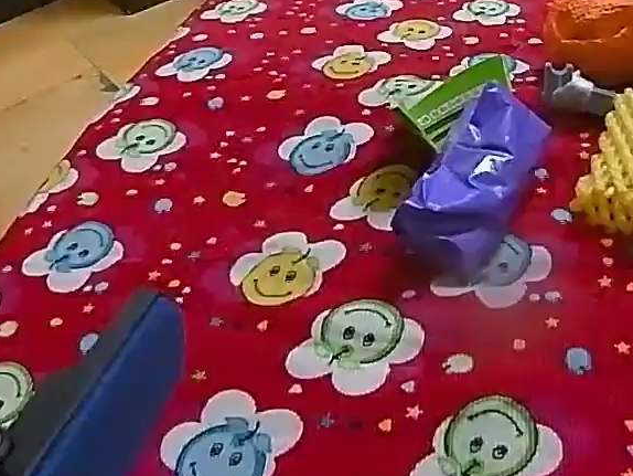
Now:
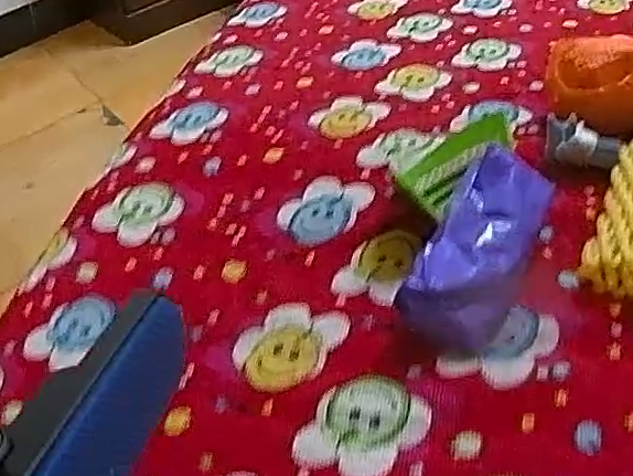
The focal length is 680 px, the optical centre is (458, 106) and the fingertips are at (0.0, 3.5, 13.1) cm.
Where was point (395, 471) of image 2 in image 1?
[387, 386]
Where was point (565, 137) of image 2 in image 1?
[561, 83]
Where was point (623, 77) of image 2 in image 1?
[619, 30]
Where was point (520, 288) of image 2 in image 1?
[514, 220]
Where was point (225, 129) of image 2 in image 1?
[229, 71]
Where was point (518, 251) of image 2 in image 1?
[514, 184]
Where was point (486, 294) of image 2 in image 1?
[482, 220]
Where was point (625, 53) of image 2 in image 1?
[622, 7]
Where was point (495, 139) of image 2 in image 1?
[494, 81]
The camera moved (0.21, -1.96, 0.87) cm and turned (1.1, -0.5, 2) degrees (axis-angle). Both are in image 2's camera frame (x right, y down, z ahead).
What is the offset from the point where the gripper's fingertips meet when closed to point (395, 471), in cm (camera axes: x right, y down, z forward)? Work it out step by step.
Same point in image 1: (387, 386)
Lens distortion: too large to triangulate
Depth ~ 17.9 cm
Right of the camera ~ -1.9 cm
Down from the camera ~ 10.7 cm
Offset = (right, down, depth) - fingertips = (-1.9, 10.7, 17.9) - (0.0, 3.5, 13.1) = (-1.9, 7.2, 4.8) cm
Between the fingers? no
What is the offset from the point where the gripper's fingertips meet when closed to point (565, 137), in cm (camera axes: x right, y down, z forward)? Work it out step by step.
Same point in image 1: (561, 83)
Lens distortion: small
With the camera's turn undone = (561, 83) rotated by (-1.1, 0.5, -2) degrees = (566, 92)
Disparity in y = 92 - 137 = -45 px
Pixels from centre = 92 - 106 = -14 px
Depth = (focal length * move down - pixels from centre * move ahead) / disparity = (680 * (-1.96) - (-14) * 0.87) / (-45) = (-1332.8 - (-12.18)) / (-45) = -1320.62 / (-45) = 29.3 cm
Right of the camera = (x - centre x) * depth / focal length = (565 - 458) * 29.3 / 680 = 4.6 cm
Down from the camera = (y - centre y) * depth / focal length = (137 - 106) * 29.3 / 680 = 1.3 cm
Offset = (right, down, depth) - fingertips = (4.6, 1.3, 29.3) - (0.0, 3.5, 13.1) = (4.6, -2.2, 16.2) cm
Between the fingers? no
